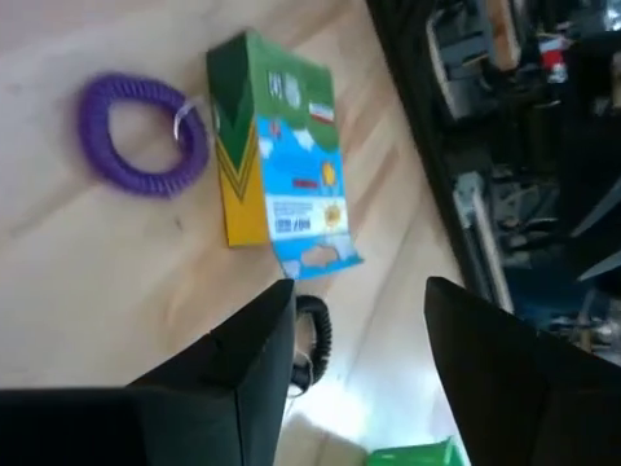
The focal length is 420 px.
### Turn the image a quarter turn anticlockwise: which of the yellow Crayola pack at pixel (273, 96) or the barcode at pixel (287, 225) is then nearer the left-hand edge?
the yellow Crayola pack

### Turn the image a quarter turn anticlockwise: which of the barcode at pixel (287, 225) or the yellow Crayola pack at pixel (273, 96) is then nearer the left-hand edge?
the yellow Crayola pack

